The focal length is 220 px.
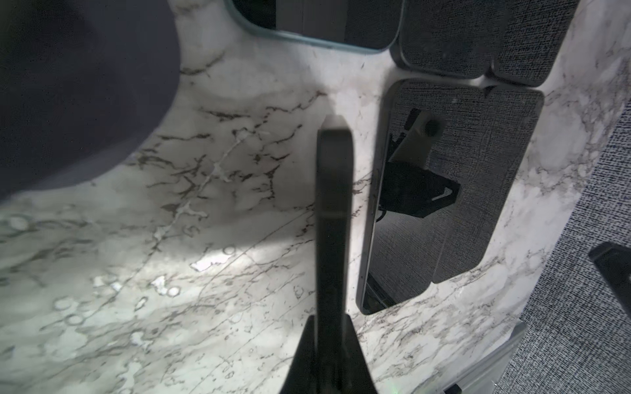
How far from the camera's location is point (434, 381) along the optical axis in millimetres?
304

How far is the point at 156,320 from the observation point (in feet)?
0.33

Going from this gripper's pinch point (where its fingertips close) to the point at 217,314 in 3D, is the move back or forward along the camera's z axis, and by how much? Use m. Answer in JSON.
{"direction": "forward", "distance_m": 0.020}

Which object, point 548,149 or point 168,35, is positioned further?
point 548,149

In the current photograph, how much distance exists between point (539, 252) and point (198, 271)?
422 mm

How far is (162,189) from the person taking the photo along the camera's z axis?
0.276ft

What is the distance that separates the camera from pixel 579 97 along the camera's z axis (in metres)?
0.21

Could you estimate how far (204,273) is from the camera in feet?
0.34

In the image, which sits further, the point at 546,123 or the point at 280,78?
the point at 546,123

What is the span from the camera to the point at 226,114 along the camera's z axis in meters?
0.09

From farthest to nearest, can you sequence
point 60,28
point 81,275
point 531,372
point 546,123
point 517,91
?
point 531,372, point 546,123, point 517,91, point 81,275, point 60,28

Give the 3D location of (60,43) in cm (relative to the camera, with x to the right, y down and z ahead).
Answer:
(-7.3, -4.1, 6.1)

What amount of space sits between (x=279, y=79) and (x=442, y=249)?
0.16 metres

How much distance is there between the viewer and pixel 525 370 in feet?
1.48

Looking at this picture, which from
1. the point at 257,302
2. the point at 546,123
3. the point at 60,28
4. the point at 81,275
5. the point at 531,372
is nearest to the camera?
the point at 60,28

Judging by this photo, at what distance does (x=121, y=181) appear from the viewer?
78 mm

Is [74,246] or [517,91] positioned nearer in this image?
[74,246]

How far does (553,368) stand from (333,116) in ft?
2.02

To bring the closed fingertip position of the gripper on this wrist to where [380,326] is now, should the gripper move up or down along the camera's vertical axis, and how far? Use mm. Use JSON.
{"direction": "down", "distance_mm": 49}

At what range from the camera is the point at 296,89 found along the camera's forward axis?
0.305 feet

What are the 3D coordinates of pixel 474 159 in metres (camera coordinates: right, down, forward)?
(0.105, -0.028, 0.155)

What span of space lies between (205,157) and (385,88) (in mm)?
90

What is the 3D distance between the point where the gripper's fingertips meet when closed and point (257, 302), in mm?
46

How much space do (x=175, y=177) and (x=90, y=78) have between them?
1.35 inches

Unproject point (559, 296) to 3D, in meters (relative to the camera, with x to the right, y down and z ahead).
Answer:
(0.419, 0.157, 0.394)

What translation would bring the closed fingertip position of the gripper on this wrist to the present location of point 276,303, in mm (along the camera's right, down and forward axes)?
(-27, 4, 35)
